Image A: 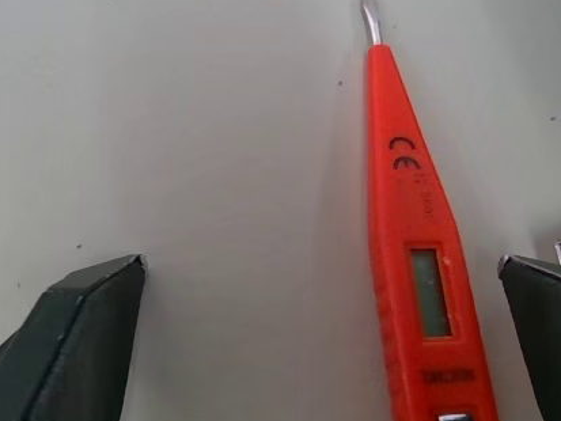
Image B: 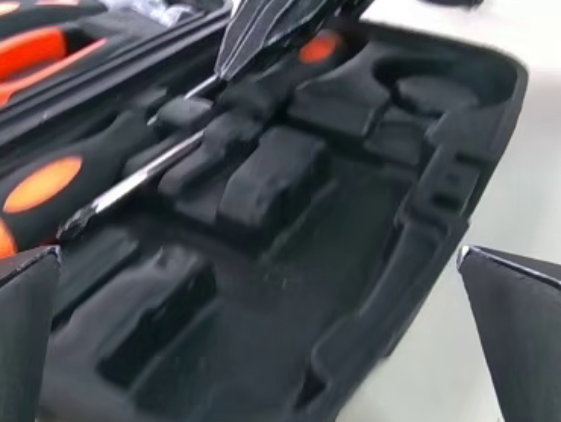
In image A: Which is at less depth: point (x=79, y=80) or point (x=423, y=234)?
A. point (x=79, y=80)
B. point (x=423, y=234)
B
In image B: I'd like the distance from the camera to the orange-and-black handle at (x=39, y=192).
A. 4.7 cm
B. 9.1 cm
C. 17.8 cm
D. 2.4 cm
C
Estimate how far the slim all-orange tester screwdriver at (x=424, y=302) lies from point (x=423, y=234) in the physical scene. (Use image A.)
1.3 cm
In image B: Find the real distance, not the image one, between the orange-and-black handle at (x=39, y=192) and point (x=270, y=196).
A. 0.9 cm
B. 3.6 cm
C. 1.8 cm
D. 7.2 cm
D
